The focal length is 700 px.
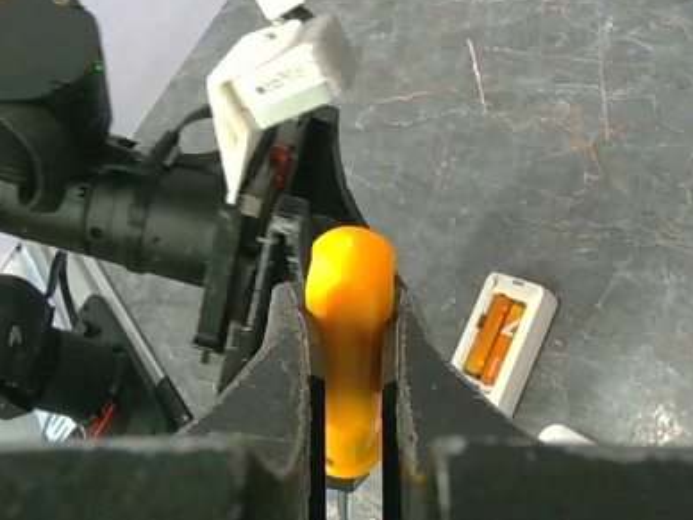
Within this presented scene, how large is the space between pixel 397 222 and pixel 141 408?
24.4 centimetres

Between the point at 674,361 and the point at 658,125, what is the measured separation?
128mm

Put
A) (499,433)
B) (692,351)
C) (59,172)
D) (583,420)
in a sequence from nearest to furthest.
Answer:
(499,433)
(59,172)
(692,351)
(583,420)

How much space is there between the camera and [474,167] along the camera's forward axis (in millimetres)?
432

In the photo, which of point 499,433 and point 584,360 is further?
point 584,360

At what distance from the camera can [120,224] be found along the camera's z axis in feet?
0.955

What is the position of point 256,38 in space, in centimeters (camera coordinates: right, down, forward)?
(-3.3, -8.2, 25.4)

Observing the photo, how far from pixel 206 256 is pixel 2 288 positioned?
26.8 centimetres

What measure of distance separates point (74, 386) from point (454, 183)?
32.2cm

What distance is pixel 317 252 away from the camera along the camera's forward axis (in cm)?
12.2

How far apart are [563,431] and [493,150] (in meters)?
0.175

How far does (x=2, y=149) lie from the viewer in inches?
9.71

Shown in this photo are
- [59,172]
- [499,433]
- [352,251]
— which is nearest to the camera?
[499,433]

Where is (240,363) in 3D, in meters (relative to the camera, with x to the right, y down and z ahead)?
(-0.041, 0.040, 0.277)

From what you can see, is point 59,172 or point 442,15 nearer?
point 59,172

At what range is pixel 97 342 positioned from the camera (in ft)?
1.863

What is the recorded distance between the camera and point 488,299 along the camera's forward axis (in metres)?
0.368

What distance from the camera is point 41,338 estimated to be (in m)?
0.506

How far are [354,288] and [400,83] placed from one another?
40.9 centimetres

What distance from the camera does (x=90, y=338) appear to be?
0.614 metres

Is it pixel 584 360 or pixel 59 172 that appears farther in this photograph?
pixel 584 360

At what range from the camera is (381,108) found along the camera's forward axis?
50.6 cm

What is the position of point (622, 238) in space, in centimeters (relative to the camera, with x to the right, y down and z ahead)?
(14.2, -1.1, 35.3)
